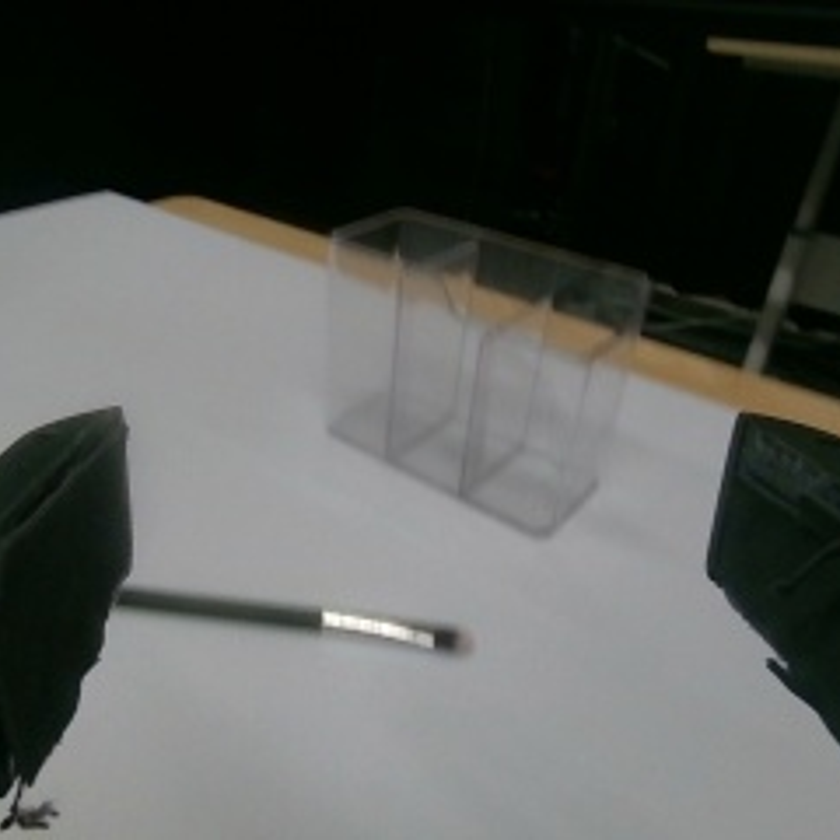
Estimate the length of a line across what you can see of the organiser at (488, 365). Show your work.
Real span ≈ 11.7 cm
Edge pixels: (431, 484), (500, 234)
Span in pixels = √((500 − 431)² + (484 − 234)²) = 259 px
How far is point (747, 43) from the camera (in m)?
0.958
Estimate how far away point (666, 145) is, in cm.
205.4
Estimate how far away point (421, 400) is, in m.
0.335
